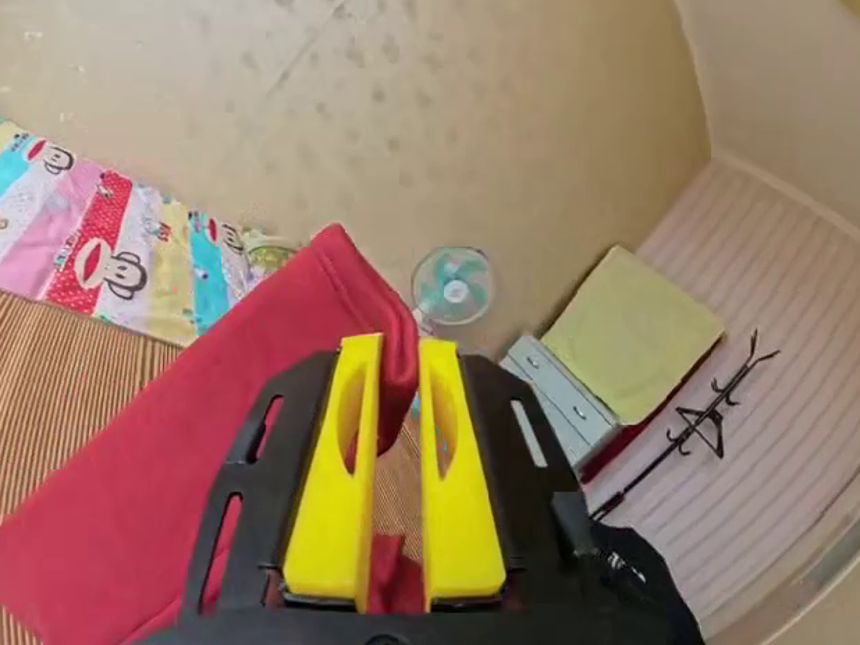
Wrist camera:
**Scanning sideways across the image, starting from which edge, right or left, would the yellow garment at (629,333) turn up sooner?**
right

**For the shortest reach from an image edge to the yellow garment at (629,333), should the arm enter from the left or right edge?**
right

